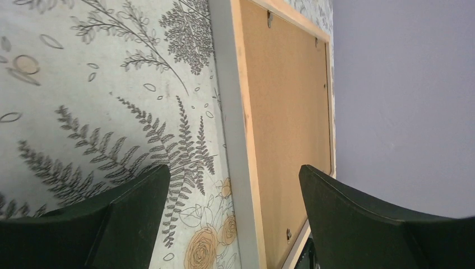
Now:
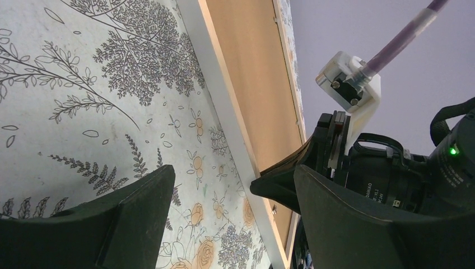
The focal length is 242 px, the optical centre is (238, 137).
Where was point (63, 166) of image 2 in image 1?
[125, 109]
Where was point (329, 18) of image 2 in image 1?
[372, 26]
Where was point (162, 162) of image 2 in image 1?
[203, 130]
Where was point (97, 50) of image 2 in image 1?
[163, 16]
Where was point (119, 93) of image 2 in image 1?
[175, 58]
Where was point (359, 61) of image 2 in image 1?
moved
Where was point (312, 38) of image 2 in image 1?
[351, 46]
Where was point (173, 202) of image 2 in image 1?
[208, 170]
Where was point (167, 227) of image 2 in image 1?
[200, 192]
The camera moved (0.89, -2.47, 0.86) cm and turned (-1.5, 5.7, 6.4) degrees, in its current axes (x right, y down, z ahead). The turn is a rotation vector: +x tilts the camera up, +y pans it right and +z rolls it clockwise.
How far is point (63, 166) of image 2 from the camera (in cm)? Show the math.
Same point in image 1: (125, 109)
Lens distortion: small
With the camera's turn undone = (125, 109) rotated by (1.5, -5.7, -6.4) degrees = (91, 116)
Shift in y = 116 − 166 = -50 px
Pixels from centre = 116 − 137 = -21 px
Depth = (focal length × move down − pixels from centre × move ahead) / shift = (242 × (-2.47) − (-21) × 0.86) / (-50) = (-597.74 − (-18.06)) / (-50) = -579.68 / (-50) = 11.6 cm
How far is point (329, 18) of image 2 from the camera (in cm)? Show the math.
Same point in image 1: (372, 26)
Lens distortion: small
With the camera's turn undone = (372, 26) rotated by (1.5, -5.7, -6.4) degrees = (331, 11)
Shift in y = 11 − 18 = -7 px, too small to triangulate
Depth by eye ≈ 71.7 cm
